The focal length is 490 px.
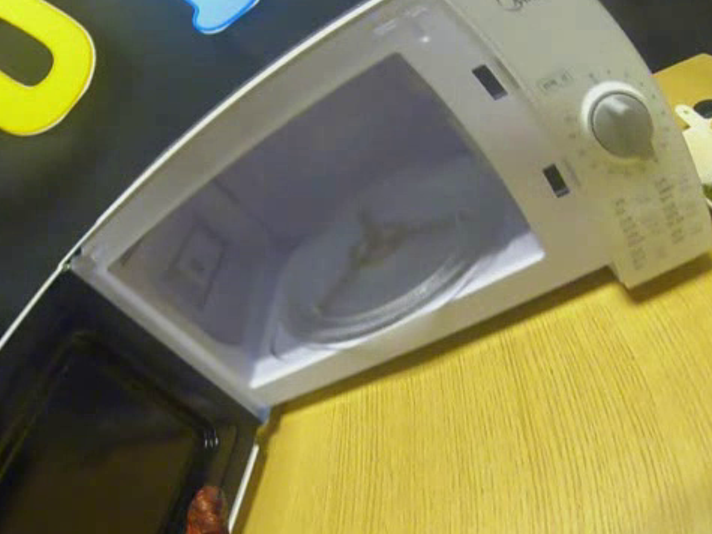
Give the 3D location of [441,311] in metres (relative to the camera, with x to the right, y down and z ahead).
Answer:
(0.059, 0.032, 0.335)

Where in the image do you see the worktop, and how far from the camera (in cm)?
[583,476], 23.8 cm

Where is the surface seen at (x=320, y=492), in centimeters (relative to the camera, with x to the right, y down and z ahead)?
(-2.0, 19.2, 33.4)

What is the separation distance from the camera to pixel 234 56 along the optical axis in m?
0.621

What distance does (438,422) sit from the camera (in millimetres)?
328

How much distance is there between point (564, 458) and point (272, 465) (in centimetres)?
25.4

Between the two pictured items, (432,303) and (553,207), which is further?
(432,303)

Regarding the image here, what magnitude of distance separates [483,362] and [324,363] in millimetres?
122

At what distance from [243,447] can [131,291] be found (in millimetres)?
172

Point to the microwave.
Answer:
(552, 39)

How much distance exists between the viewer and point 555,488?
0.795 ft

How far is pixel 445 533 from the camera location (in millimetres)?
254

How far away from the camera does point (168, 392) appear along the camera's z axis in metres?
0.338

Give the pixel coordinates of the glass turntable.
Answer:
(373, 263)

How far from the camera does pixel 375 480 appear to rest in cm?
31.7

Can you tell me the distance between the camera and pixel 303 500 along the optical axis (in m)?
0.338

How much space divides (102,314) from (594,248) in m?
0.334

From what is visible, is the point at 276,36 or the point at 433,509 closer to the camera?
the point at 433,509

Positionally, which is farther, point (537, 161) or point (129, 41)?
point (129, 41)

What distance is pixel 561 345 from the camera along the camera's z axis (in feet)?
1.043
